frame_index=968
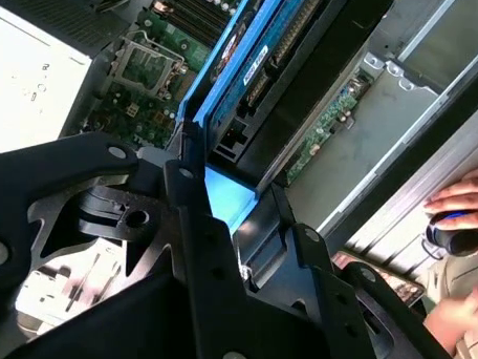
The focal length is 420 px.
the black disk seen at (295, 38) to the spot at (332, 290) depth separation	3 centimeters
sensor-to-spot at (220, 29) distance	42 centimeters
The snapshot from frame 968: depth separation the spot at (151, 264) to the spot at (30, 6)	22 centimeters
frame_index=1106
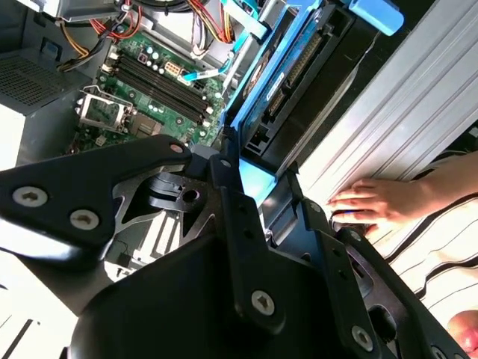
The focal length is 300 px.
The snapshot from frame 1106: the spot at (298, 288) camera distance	8 centimeters
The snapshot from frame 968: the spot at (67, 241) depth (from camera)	10 centimeters
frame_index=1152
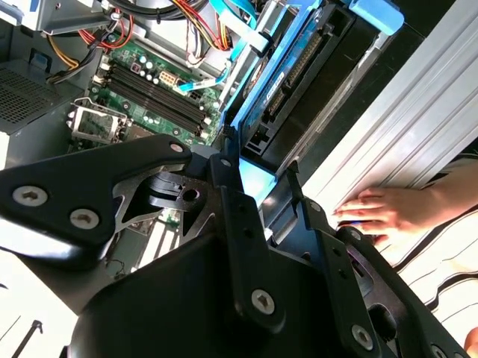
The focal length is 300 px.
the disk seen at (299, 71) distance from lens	13 centimeters
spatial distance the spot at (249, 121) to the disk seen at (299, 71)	4 centimeters
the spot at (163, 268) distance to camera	7 centimeters
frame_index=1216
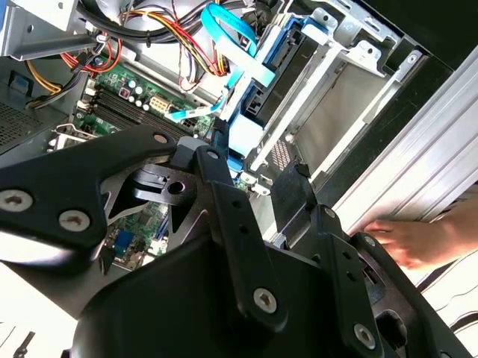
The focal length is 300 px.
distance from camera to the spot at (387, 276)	10 centimeters
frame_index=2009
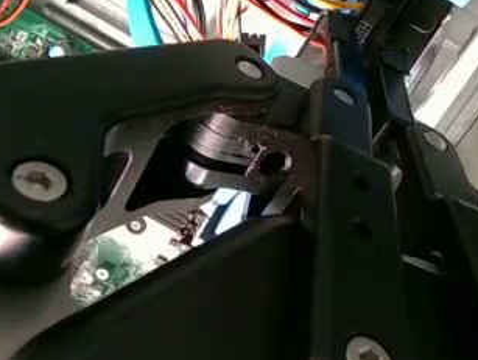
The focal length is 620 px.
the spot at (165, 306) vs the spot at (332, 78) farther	the spot at (332, 78)
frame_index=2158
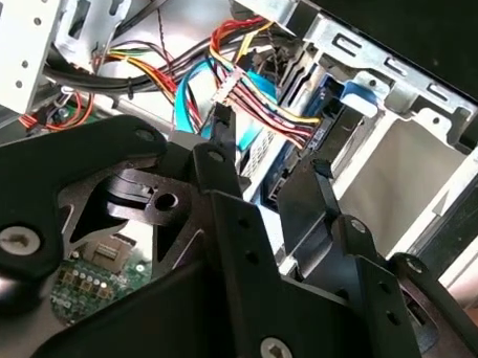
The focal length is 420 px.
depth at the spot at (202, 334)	7 centimeters
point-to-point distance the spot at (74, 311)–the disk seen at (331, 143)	35 centimeters
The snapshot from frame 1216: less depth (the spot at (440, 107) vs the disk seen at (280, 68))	the disk seen at (280, 68)
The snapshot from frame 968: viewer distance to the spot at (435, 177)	54 centimeters
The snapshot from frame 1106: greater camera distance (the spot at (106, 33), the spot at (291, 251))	the spot at (106, 33)
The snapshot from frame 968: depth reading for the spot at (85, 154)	10 centimeters
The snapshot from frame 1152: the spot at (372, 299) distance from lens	10 centimeters
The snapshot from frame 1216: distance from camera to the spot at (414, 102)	19 centimeters
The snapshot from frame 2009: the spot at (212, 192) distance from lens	11 centimeters
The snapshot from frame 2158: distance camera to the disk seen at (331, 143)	20 centimeters
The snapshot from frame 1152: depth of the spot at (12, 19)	21 centimeters
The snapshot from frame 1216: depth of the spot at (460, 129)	38 centimeters
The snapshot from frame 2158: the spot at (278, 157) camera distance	21 centimeters
